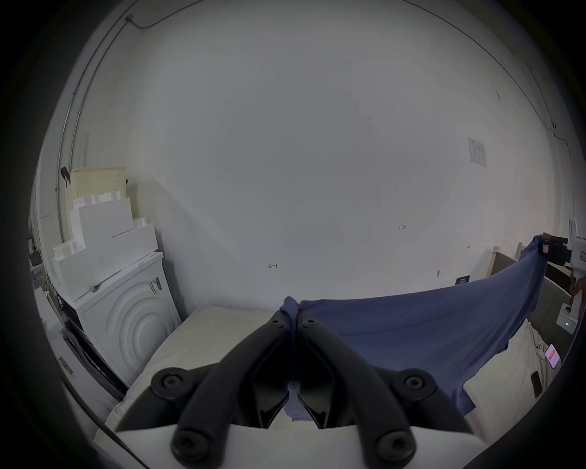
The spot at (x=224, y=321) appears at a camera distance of 751 mm.
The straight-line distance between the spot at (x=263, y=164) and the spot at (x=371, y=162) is 482 mm.
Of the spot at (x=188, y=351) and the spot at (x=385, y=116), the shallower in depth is the spot at (x=188, y=351).
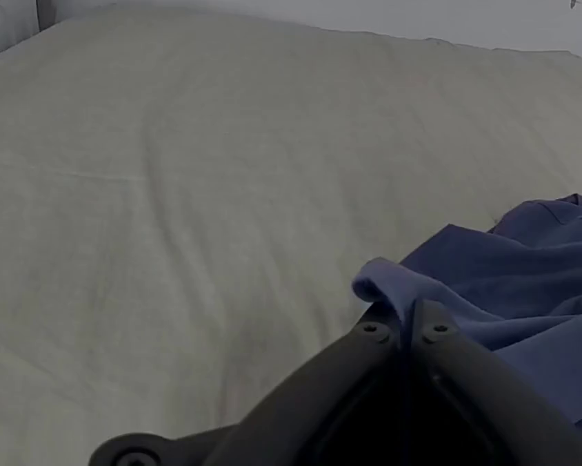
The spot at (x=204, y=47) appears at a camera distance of 686 mm.
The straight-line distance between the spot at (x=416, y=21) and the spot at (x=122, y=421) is 1046 mm.
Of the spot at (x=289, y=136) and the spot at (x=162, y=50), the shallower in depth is the spot at (x=289, y=136).
